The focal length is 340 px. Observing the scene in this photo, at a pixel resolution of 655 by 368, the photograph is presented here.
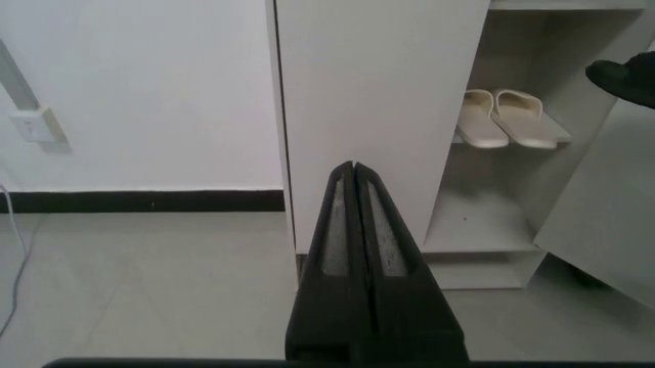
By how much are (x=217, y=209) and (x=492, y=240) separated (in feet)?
2.006

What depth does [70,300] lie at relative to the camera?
0.670m

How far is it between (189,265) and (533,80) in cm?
78.3

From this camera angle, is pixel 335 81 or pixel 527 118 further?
pixel 527 118

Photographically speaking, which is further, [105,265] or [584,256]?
[105,265]

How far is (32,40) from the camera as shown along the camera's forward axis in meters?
0.594

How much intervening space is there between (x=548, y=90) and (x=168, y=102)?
0.706 metres

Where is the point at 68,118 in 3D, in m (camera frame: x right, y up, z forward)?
(-0.530, 0.143, 0.686)

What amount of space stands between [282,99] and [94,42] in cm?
44.6

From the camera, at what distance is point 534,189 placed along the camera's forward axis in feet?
2.036

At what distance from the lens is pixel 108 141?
0.721 meters

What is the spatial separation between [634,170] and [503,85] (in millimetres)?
288

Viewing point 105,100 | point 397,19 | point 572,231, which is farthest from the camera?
point 105,100

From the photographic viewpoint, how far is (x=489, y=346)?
0.601 metres

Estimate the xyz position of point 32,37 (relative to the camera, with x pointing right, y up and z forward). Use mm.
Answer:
(-519, 265, 592)

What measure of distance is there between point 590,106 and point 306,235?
464 mm

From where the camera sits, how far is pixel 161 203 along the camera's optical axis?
0.812m

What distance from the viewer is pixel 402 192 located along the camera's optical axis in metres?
0.497

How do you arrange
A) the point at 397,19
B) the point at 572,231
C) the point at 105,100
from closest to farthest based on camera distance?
the point at 397,19 < the point at 572,231 < the point at 105,100

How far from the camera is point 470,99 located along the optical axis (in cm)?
55.9

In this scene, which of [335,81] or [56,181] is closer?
[335,81]

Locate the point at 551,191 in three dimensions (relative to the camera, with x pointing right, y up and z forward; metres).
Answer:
(0.386, -0.007, 0.573)

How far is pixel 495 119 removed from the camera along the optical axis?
0.543 m
